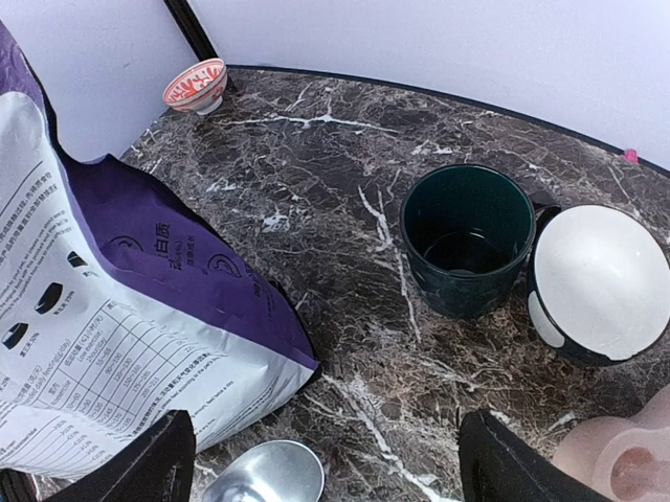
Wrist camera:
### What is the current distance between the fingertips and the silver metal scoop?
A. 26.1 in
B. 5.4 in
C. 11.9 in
B

